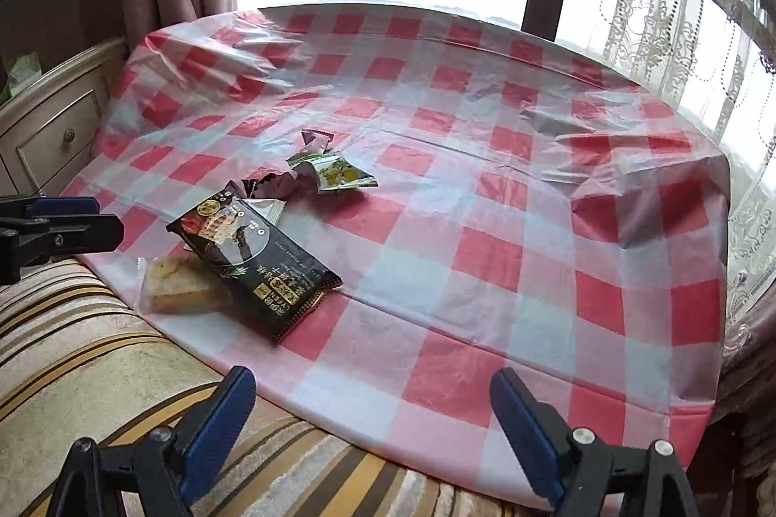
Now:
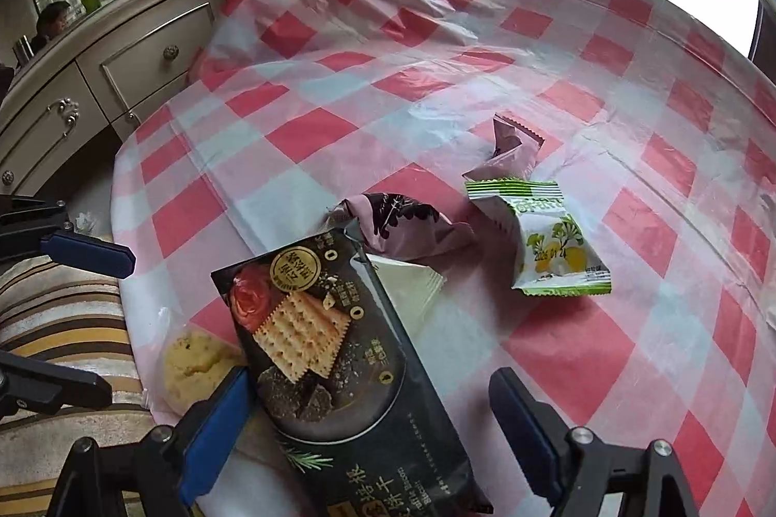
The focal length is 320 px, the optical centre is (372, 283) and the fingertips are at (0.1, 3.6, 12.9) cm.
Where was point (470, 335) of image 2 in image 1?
[304, 223]
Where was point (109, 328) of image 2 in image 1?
[99, 288]
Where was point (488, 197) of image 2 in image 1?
[299, 163]
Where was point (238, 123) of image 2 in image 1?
[146, 174]
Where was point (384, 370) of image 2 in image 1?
[259, 229]
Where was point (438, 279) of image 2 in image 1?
[282, 203]
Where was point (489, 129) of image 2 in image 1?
[301, 140]
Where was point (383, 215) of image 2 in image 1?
[250, 188]
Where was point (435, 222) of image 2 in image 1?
[275, 179]
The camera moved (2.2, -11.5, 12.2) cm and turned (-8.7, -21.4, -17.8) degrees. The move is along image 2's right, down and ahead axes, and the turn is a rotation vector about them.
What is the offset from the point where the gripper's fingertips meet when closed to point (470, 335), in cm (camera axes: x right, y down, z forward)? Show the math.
Match in image 1: (304, 223)
Lens distortion: small
With the camera's turn undone = (304, 223) rotated by (8.7, 21.4, 17.8) degrees = (454, 171)
Disparity in y = 171 − 335 = -164 px
Pixels from centre = 171 − 283 = -112 px
Depth = (focal length × move down − pixels from centre × move ahead) ÷ disparity = (320 × (-11.5) − (-112) × 12.2) ÷ (-164) = (-3680 − (-1366.4)) ÷ (-164) = -2313.6 ÷ (-164) = 14.1 cm
Right of the camera ≈ 4.5 cm
Down from the camera ≈ 2.4 cm
Offset = (right, down, depth) − fingertips = (4.5, 2.4, 14.1) − (0.1, 3.6, 12.9) = (4.4, -1.2, 1.2) cm
Between the fingers? maybe
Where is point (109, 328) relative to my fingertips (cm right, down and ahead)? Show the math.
Match in image 1: (99, 288)
Lens distortion: too large to triangulate
Depth by eye ≈ 13.8 cm
Right of the camera ≈ -15.3 cm
Down from the camera ≈ 2.6 cm
Offset = (right, down, depth) − fingertips = (-15.3, 2.6, 13.8) − (0.1, 3.6, 12.9) = (-15.4, -1.0, 0.9) cm
Between the fingers? no
